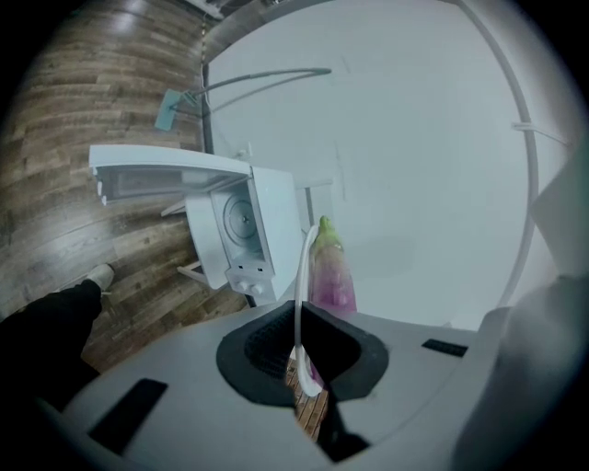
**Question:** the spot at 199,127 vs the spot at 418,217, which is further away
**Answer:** The spot at 199,127.

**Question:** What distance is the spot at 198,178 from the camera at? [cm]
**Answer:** 29.5 cm.

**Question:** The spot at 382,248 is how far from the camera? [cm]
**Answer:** 61.2 cm.

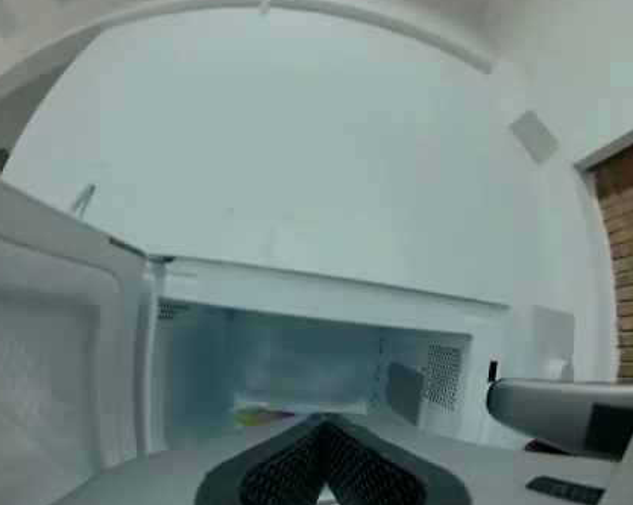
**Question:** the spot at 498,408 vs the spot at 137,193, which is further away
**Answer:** The spot at 137,193.

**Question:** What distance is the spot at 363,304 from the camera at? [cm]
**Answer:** 16.3 cm.

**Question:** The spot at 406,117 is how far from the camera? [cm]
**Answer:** 73.7 cm.

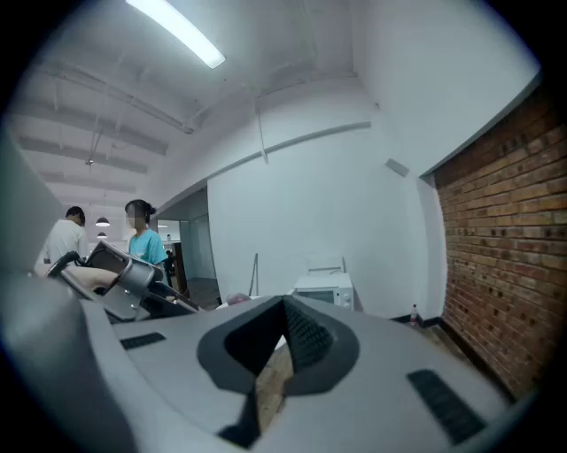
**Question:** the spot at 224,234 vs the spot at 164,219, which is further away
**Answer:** The spot at 164,219.

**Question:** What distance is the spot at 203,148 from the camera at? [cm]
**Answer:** 180.5 cm.

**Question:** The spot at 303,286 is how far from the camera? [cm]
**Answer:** 97.3 cm.

